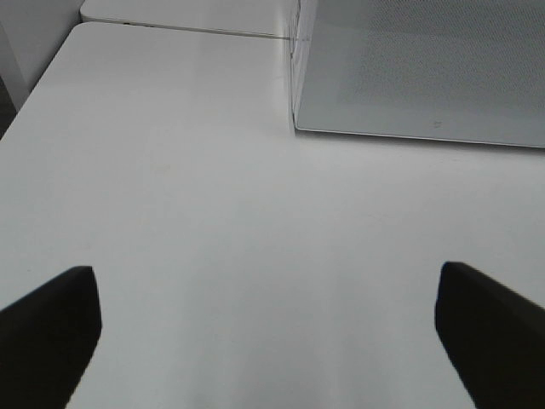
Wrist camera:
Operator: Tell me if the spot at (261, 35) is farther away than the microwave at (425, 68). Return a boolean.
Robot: true
